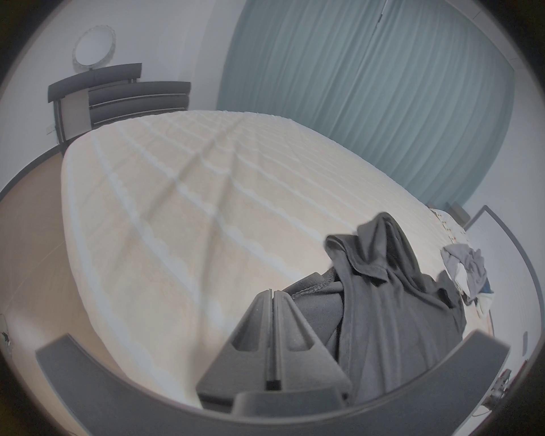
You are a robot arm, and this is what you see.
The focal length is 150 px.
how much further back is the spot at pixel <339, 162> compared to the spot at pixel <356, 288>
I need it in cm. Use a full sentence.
The spot at pixel <339, 162> is farther from the camera than the spot at pixel <356, 288> by 42.0 centimetres.
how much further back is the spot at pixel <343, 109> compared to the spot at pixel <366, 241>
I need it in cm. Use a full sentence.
The spot at pixel <343, 109> is farther from the camera than the spot at pixel <366, 241> by 97.3 centimetres.
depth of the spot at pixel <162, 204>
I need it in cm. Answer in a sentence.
The distance from the camera to the spot at pixel <162, 204> comes out to 15.4 centimetres.
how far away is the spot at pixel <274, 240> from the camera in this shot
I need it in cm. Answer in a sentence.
The distance from the camera to the spot at pixel <274, 240> comes out to 17.6 centimetres.
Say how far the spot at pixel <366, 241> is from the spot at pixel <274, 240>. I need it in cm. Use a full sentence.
Measured point to point, the spot at pixel <366, 241> and the spot at pixel <274, 240> are 12.3 centimetres apart.
